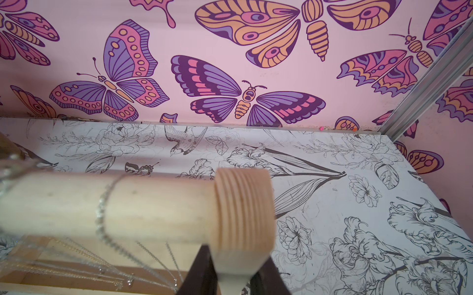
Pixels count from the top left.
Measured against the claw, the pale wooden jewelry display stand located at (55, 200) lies left.
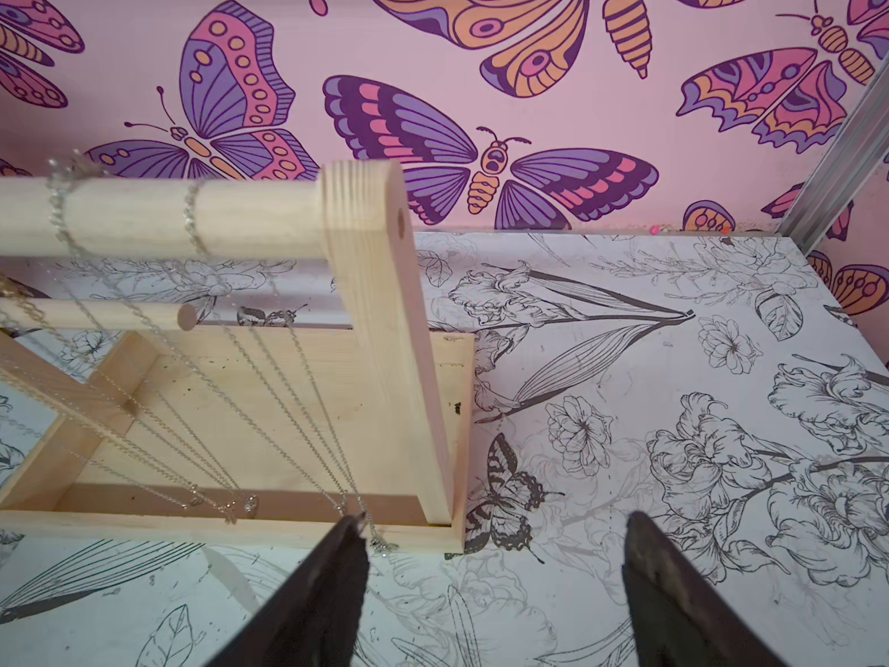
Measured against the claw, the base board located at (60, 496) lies left.
